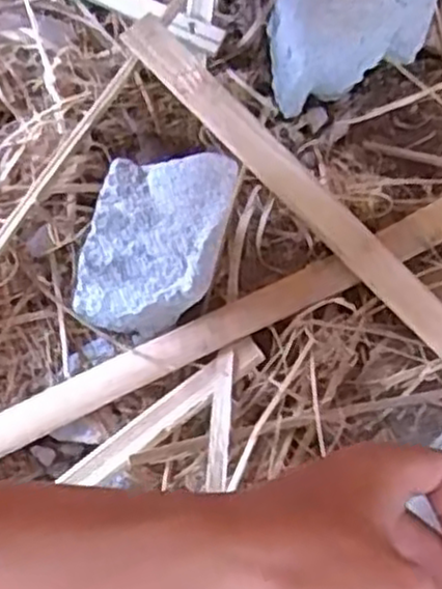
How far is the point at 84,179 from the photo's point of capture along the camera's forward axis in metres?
0.492

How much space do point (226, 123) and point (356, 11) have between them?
0.370 feet

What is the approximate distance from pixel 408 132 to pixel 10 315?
30.1 cm

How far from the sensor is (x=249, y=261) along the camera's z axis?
1.628 feet

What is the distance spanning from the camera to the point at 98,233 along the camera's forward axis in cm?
43.7

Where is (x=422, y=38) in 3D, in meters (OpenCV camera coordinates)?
(0.137, -0.174, 0.525)

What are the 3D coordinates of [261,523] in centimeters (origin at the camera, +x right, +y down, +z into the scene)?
(1.4, 7.7, 26.1)

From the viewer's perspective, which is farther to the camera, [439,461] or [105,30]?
[105,30]

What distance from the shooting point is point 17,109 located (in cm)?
50.0

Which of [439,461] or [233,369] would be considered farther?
[233,369]

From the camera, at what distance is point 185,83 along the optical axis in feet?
1.570

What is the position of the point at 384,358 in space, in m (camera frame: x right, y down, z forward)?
(0.100, 0.039, 0.473)

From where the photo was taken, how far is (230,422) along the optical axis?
1.486 feet

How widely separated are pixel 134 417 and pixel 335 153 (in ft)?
0.739

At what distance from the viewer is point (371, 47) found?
50.9 cm

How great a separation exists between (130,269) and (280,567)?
22.3cm

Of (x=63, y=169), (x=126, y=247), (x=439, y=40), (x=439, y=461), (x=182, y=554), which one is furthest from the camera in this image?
(x=439, y=40)

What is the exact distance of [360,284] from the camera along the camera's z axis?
47.7 centimetres

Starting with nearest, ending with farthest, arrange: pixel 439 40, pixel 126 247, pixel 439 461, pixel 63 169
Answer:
pixel 439 461
pixel 126 247
pixel 63 169
pixel 439 40

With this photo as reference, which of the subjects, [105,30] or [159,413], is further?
[105,30]

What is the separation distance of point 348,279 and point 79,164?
184 mm

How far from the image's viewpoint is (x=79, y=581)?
0.822 ft

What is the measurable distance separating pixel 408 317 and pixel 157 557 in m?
0.267
